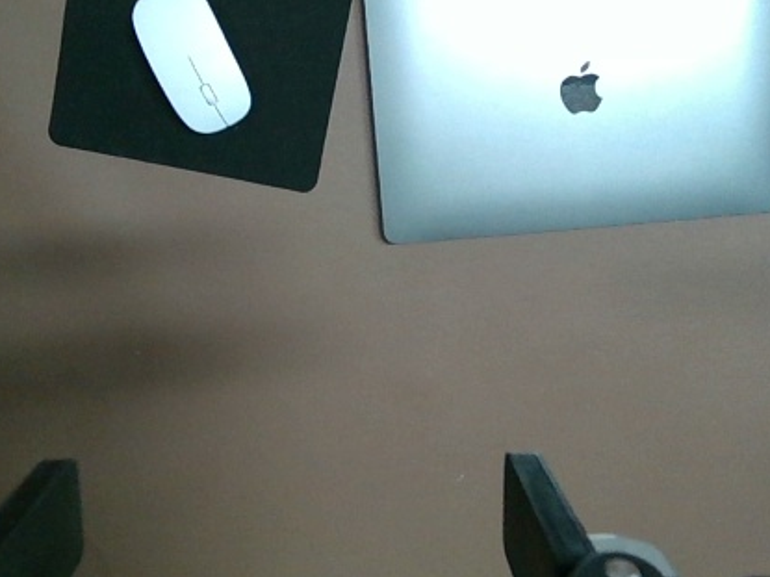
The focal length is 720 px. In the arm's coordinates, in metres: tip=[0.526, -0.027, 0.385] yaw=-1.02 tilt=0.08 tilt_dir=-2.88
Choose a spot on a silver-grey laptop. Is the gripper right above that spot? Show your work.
Silver-grey laptop: pixel (577, 82)
Spot straight below the gripper: (340, 196)
Error right in the picture ≈ 0.176 m
Error up in the picture ≈ 0.083 m
Picture right, in the arm's axes = (cos(yaw), sin(yaw)) = (cos(-1.02), sin(-1.02)) = (0.523, -0.852)
Picture up, in the arm's axes = (-sin(yaw), cos(yaw)) = (0.852, 0.523)
Move = error right * picture right + error up * picture up = 0.176 * (0.523, -0.852) + 0.083 * (0.852, 0.523) = (0.163, -0.107) m
Target = tip + move = (0.526, -0.027) + (0.163, -0.107) = (0.689, -0.134) m
Length of the move = sqrt(0.163^2 + (-0.107)^2) = 0.195 m
Lined up (within 0.02 m)? 0.195 >= 0.02, so no
